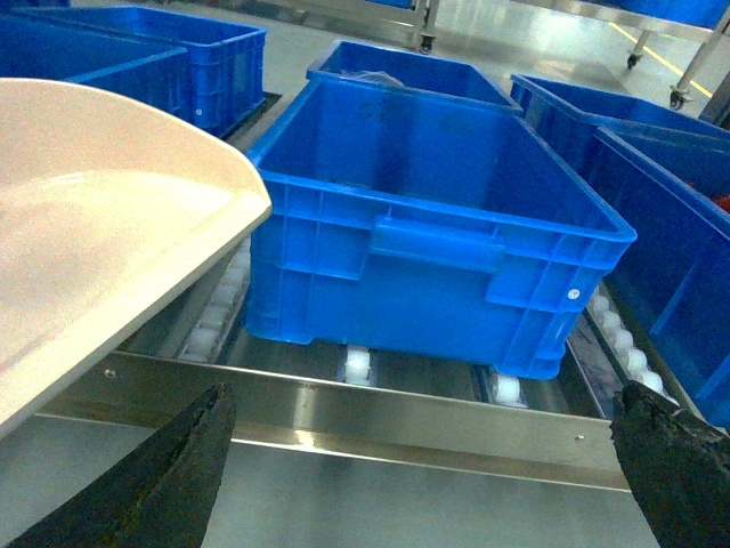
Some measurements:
How far does the camera sit from point (284, 204)? Give it in cm. Roughly is fine.
Maybe 35 centimeters.
how far apart point (70, 288) and point (216, 30)
Give it in cm. Roughly is fine.
Somewhere around 95 centimeters.
Between point (202, 104) and point (414, 413), which is at greater depth?
Point (202, 104) is more distant.
